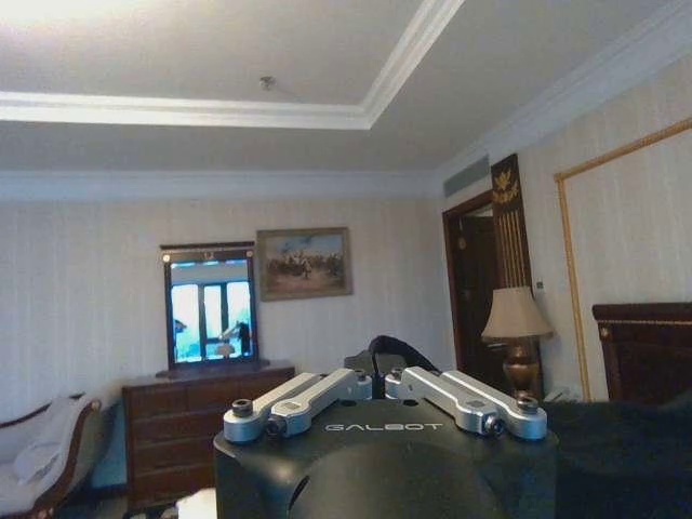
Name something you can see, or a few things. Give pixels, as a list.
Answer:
- black clothes (628, 454)

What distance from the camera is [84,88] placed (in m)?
2.342

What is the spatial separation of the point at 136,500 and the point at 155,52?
8.933ft

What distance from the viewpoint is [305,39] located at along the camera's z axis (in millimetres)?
2065

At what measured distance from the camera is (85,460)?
262.0cm

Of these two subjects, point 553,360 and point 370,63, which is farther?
point 553,360

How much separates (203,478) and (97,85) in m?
2.541

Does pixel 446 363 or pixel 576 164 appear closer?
pixel 576 164

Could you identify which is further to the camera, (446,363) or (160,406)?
(446,363)

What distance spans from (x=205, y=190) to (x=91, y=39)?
1.686 m

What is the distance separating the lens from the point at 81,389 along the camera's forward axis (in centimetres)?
317.1

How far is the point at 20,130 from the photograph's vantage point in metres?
2.518

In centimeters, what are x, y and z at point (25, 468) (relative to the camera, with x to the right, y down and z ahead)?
(-199.1, 125.6, 259.9)

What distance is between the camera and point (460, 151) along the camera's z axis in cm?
360.0

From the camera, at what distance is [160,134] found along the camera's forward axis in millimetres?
2747

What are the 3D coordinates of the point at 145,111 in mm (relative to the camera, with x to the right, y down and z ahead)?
(-1224, -921, 2545)

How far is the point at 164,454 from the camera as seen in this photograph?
2.841 meters

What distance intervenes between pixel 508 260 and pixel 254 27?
2242mm
